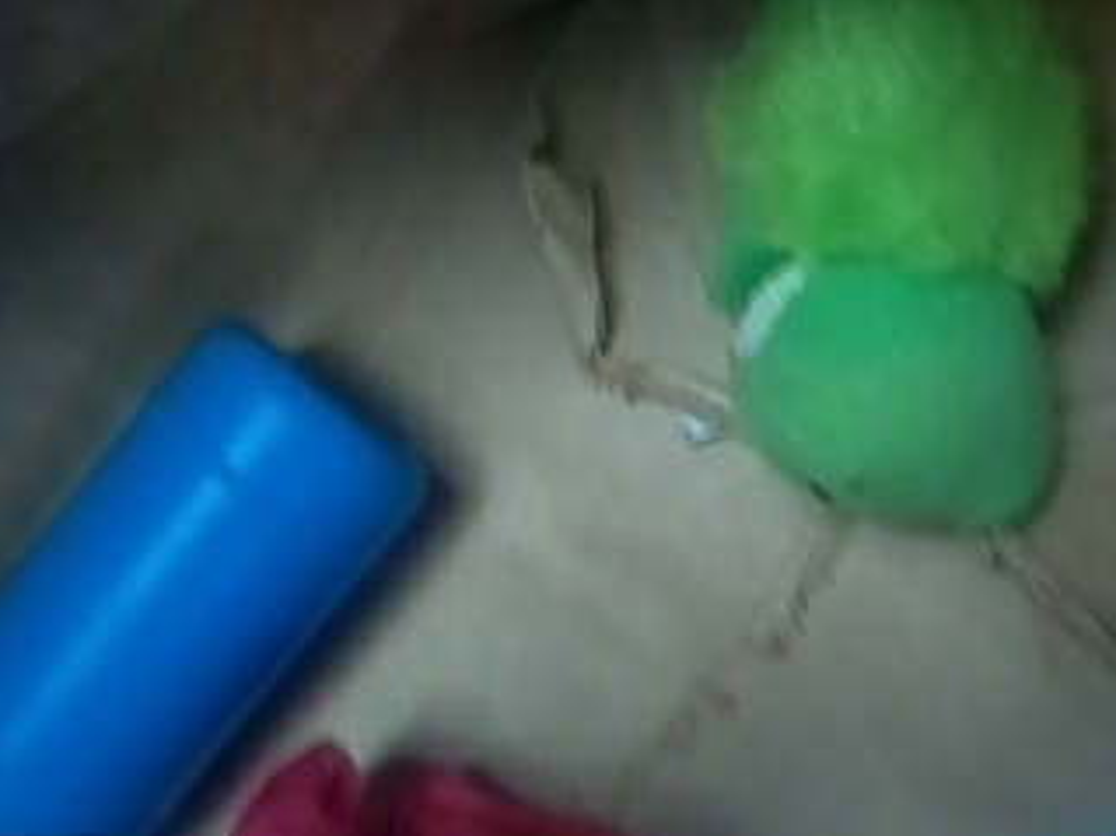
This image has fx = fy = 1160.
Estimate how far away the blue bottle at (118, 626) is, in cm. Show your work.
True size ≈ 3.1 cm
Edge pixels: (32, 558), (240, 724)
Size in pixels = √((240 - 32)² + (724 - 558)²) = 266 px
Distance from the camera = focal length × true size / size in pixels = 1160 × 3.1 / 266 = 13.5 cm
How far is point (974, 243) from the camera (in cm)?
12.1
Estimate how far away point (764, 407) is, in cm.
12.8
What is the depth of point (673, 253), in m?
0.154
